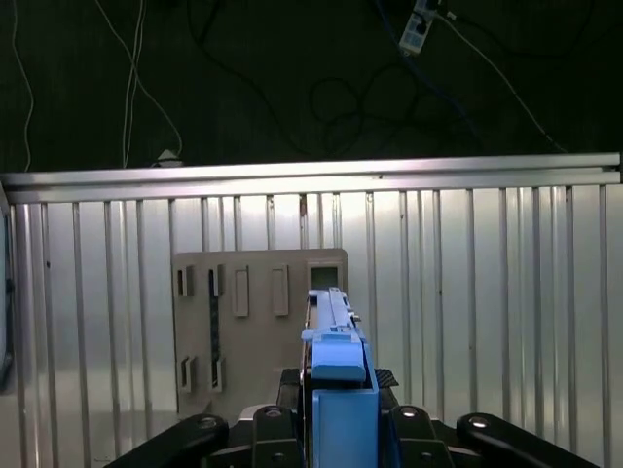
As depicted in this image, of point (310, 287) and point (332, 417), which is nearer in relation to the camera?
point (332, 417)

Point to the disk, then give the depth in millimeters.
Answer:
(336,367), 126 millimeters

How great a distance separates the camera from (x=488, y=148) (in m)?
1.287

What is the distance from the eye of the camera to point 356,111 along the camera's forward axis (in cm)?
129.6

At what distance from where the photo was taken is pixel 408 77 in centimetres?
128.7

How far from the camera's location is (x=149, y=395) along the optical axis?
476 mm

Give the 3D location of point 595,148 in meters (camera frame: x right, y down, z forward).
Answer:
(0.964, -0.302, 1.286)

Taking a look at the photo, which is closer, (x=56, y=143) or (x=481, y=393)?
(x=481, y=393)

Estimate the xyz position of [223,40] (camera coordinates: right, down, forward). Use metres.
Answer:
(-0.291, -0.672, 1.305)

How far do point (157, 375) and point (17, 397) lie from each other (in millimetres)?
180

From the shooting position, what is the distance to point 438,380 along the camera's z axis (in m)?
0.467

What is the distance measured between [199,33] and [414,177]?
116.2 centimetres

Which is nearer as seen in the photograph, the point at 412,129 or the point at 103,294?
the point at 103,294

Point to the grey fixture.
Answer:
[248,341]

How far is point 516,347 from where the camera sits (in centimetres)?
46.4

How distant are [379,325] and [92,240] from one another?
36.5 cm

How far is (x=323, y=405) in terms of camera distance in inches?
4.85

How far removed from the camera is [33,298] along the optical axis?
47.5 centimetres

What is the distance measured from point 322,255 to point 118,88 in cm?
122.2
